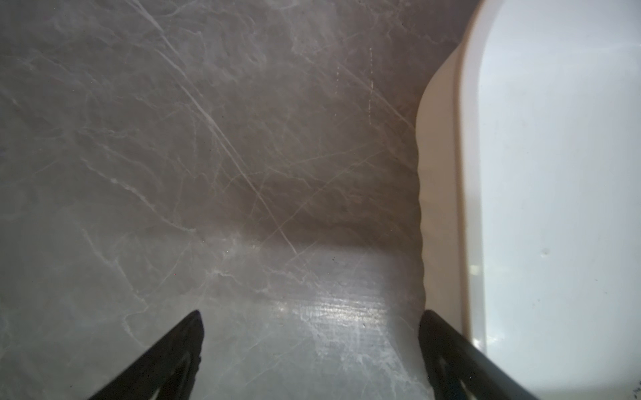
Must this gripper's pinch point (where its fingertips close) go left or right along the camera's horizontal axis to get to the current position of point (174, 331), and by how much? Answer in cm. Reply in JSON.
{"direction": "left", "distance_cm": 4.7}

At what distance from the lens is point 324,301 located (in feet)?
0.476

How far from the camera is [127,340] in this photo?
0.503 feet

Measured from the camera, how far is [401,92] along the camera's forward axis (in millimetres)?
131

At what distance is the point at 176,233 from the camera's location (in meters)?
0.145

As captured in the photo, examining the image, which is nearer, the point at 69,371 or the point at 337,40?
the point at 337,40

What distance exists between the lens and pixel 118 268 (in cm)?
14.9

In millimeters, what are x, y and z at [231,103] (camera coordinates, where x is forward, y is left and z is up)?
(136, 49, 53)

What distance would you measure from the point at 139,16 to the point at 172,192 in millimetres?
100

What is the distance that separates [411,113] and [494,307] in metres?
0.124

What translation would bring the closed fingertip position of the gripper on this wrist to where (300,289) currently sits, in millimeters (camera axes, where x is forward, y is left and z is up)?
(51, 7, -5)

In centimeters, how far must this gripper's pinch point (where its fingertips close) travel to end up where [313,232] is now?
5.6

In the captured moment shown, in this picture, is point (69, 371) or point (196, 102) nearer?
point (196, 102)

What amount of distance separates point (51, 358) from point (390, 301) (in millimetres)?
237

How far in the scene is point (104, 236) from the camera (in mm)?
147

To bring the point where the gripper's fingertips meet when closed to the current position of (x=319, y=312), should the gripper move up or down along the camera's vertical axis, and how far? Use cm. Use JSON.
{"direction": "down", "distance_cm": 2.0}

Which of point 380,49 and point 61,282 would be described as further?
point 61,282

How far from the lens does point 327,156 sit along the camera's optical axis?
13.7 cm

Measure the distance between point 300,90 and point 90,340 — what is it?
21.2 centimetres

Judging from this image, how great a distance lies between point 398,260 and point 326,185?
0.063 meters

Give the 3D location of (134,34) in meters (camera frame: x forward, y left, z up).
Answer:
(0.135, 0.108, 0.091)

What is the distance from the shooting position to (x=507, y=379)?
0.201 ft

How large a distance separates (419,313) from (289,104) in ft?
0.483

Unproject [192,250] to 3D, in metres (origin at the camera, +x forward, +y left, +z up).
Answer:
(0.146, 0.078, -0.033)

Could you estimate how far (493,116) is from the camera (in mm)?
131
